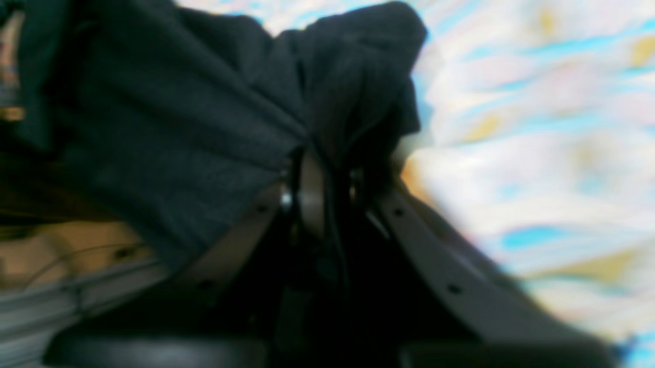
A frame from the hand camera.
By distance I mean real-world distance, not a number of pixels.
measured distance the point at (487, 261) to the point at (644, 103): 6.1 cm.
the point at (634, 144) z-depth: 7.6 cm.
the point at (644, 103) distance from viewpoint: 7.4 cm.
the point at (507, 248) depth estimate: 9.1 cm.
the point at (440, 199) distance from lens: 10.1 cm.
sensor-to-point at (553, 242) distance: 8.5 cm.
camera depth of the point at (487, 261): 9.4 cm.
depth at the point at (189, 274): 6.0 cm.
